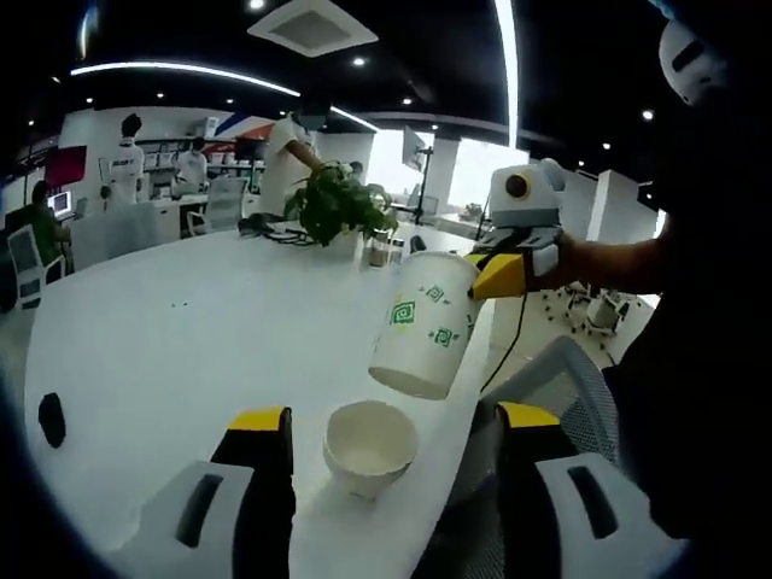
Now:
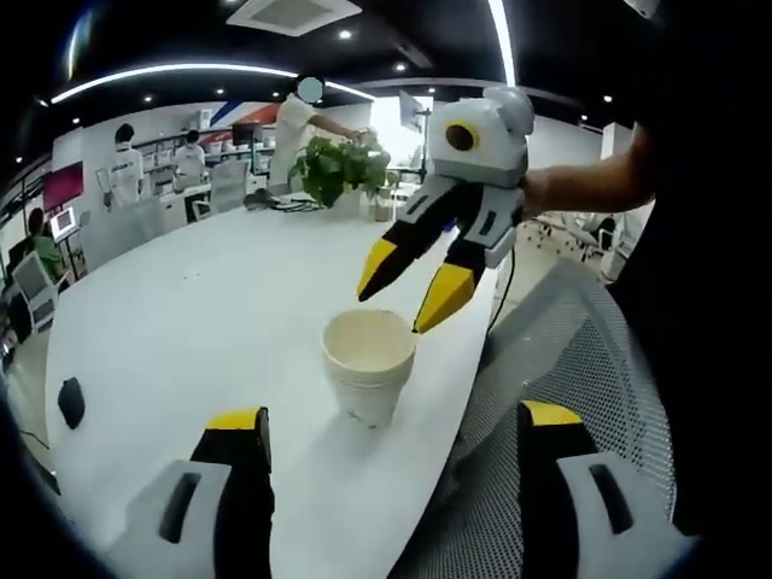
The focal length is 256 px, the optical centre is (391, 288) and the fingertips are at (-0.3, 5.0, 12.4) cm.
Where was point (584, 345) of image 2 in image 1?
[573, 426]
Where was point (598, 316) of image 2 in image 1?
[591, 402]
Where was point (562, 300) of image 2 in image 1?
[557, 380]
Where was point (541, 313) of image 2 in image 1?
[534, 387]
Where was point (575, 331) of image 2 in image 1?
[566, 410]
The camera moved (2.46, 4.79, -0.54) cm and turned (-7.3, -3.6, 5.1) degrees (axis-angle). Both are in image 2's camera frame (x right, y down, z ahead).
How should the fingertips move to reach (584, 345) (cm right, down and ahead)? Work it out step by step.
Match in image 1: (573, 426)
Lens distortion: too large to triangulate
Estimated depth ≈ 20.4 cm
Right of the camera ≈ 20.0 cm
Down from the camera ≈ 5.9 cm
From the fingertips = (right, down, depth) - fingertips = (20.0, 5.9, 20.4) - (-0.3, 5.0, 12.4) = (20.3, 0.9, 8.0) cm
Between the fingers? no
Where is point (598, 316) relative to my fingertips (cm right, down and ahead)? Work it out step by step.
Match in image 1: (591, 402)
Lens distortion: too large to triangulate
Estimated depth ≈ 19.0 cm
Right of the camera ≈ 20.6 cm
Down from the camera ≈ 2.8 cm
From the fingertips = (right, down, depth) - fingertips = (20.6, 2.8, 19.0) - (-0.3, 5.0, 12.4) = (20.9, -2.2, 6.6) cm
Between the fingers? no
